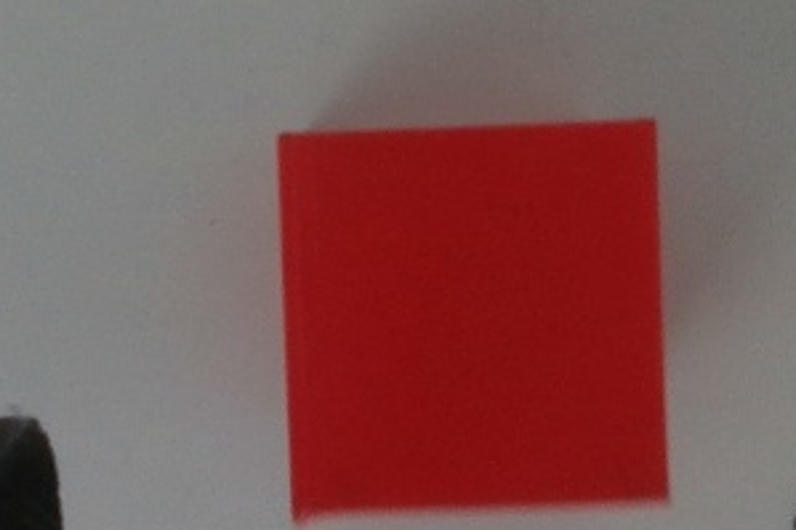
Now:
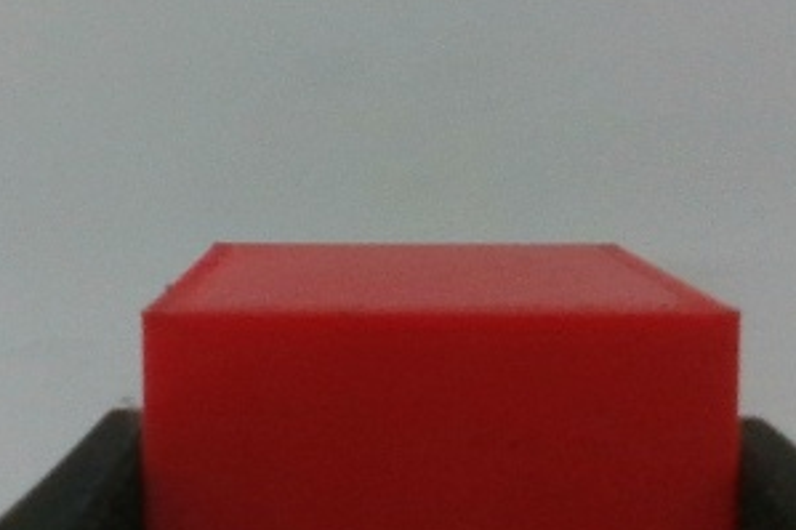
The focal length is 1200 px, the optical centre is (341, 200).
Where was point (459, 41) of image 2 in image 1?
out of view
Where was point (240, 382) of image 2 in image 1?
moved
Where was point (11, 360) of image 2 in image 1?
out of view
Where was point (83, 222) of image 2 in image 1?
out of view
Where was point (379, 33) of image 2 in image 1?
out of view
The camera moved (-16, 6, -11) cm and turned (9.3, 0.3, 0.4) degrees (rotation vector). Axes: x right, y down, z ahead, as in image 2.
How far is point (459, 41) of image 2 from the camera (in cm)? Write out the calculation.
In image 1: out of view, so can't triangulate
Depth by eye ≈ 31.9 cm
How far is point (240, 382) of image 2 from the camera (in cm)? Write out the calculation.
In image 1: it moved, so can't triangulate
Depth by eye ≈ 10.5 cm
